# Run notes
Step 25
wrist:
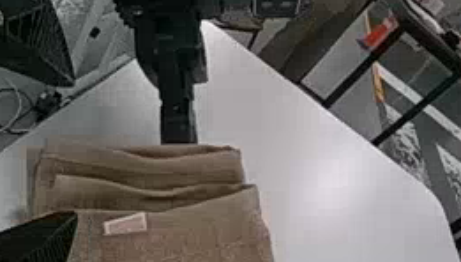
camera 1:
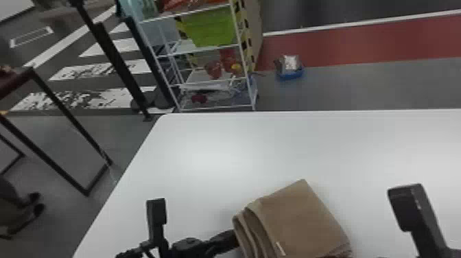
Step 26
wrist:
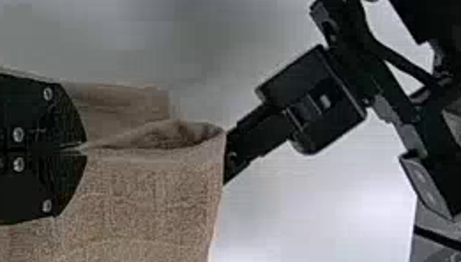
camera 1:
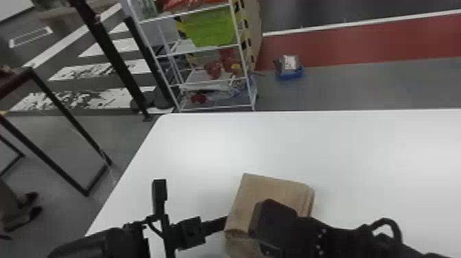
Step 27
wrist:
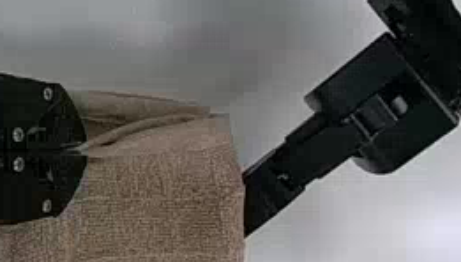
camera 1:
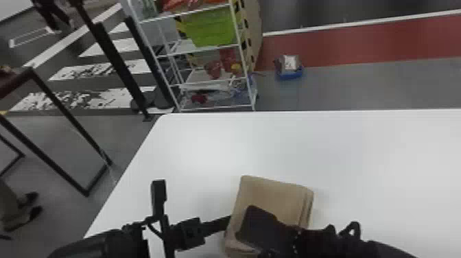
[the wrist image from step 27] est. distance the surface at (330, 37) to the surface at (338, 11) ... 23 millimetres
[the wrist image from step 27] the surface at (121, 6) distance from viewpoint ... 228 millimetres
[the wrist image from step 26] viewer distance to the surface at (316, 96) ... 233 millimetres
